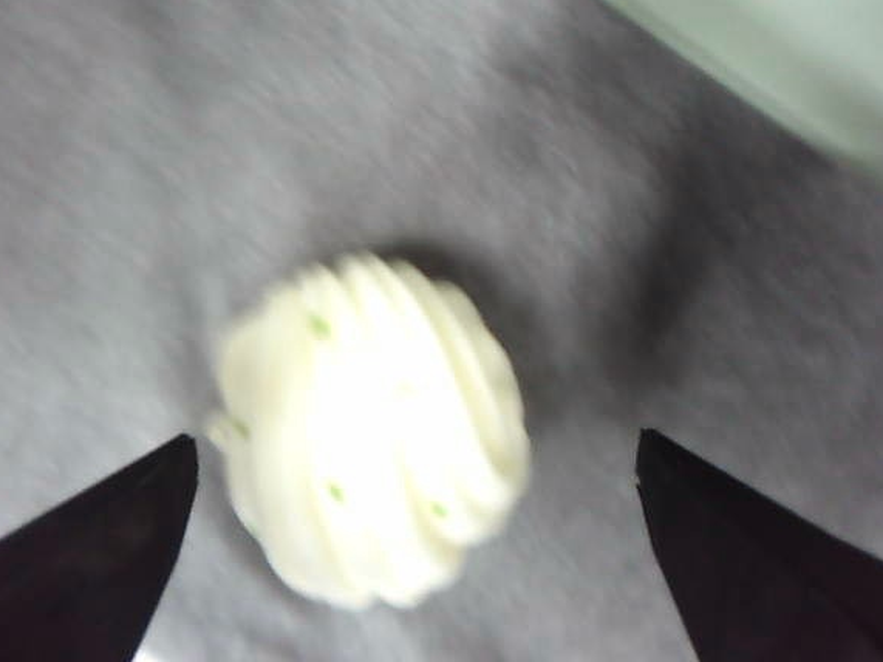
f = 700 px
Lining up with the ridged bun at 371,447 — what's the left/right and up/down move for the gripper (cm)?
0.8 cm to the left / 0.8 cm up

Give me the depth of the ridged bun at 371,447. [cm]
About 11.1 cm

